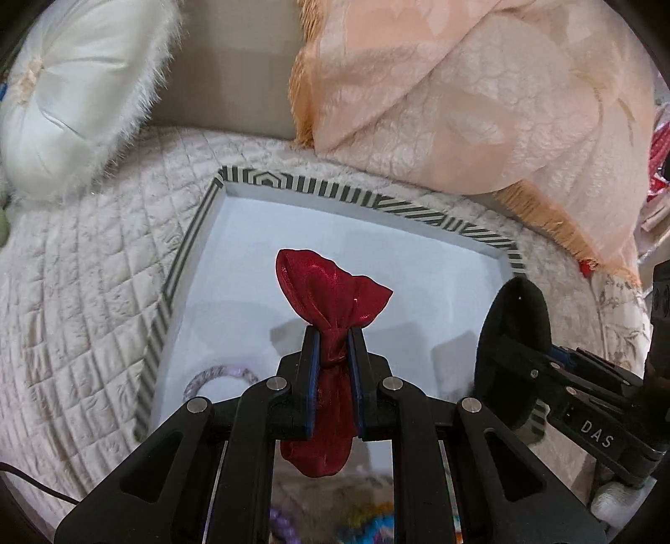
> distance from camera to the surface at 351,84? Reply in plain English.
From the viewpoint of this photo, the surface at 351,84 is 216 mm away.
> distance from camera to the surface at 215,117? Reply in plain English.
From the viewpoint of this photo, the surface at 215,117 is 301 mm away.
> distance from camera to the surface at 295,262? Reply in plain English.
From the viewpoint of this photo, the surface at 295,262 is 116 mm away.
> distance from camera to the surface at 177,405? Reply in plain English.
From the viewpoint of this photo, the surface at 177,405 is 138 mm away.
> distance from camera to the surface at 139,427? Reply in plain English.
From the viewpoint of this photo, the surface at 139,427 is 101 mm away.
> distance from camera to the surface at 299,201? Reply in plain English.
From the viewpoint of this photo, the surface at 299,201 is 234 mm away.
